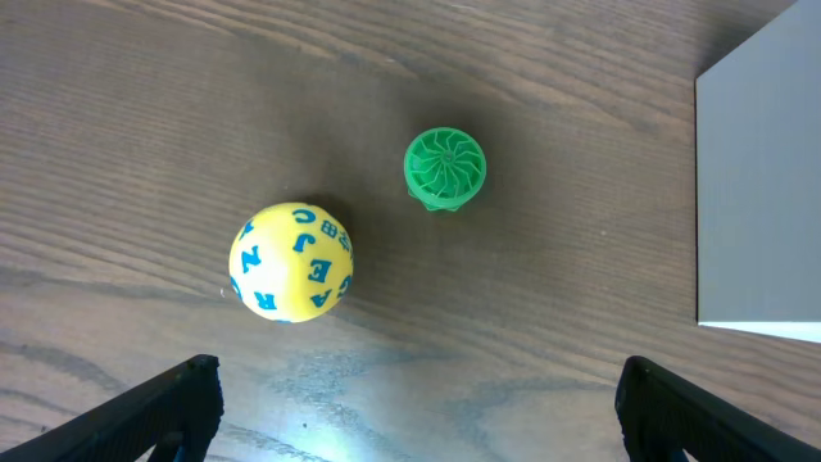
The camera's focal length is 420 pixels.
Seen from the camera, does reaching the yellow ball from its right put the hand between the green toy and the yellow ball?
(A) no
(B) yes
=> B
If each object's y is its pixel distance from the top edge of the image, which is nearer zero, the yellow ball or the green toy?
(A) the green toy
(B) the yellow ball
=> A
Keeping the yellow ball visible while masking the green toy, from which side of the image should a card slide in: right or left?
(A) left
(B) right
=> B
